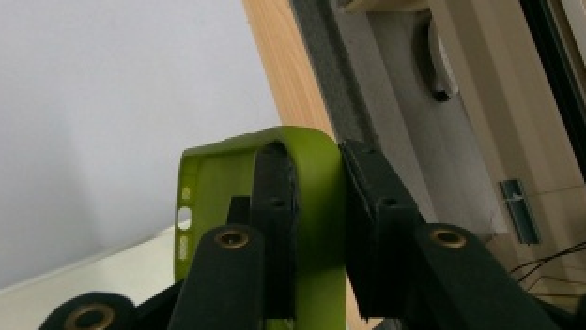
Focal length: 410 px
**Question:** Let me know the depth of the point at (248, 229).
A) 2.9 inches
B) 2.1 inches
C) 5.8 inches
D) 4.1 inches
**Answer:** A

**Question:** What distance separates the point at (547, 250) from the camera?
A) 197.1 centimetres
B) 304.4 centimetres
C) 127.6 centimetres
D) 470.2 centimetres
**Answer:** C

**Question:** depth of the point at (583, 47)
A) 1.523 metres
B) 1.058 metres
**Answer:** B

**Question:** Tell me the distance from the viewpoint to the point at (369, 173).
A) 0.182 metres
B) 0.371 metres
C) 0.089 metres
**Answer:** C

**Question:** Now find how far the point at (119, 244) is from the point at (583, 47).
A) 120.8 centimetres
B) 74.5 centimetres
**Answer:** A

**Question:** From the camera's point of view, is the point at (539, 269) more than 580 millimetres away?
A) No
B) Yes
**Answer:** B

